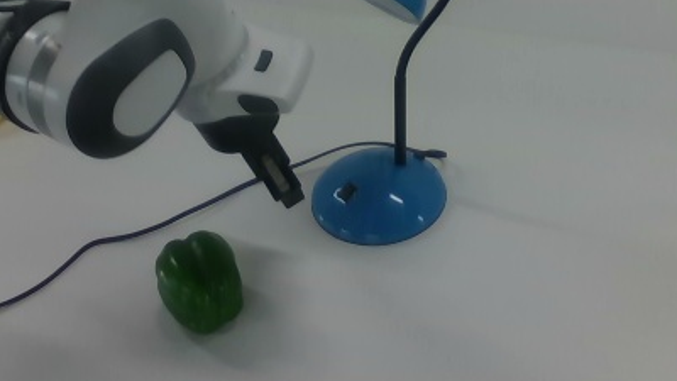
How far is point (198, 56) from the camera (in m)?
0.788
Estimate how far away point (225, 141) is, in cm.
86.7
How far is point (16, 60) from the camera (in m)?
0.748
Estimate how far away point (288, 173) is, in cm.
90.3
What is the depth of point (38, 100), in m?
0.731
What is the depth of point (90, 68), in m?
0.713
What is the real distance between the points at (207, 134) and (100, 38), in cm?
17.8
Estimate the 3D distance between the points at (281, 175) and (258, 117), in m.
0.062
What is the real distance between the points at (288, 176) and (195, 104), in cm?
12.2
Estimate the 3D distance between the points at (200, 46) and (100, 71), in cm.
9.6
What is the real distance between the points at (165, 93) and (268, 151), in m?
0.167
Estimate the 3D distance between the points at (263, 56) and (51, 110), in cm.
17.9
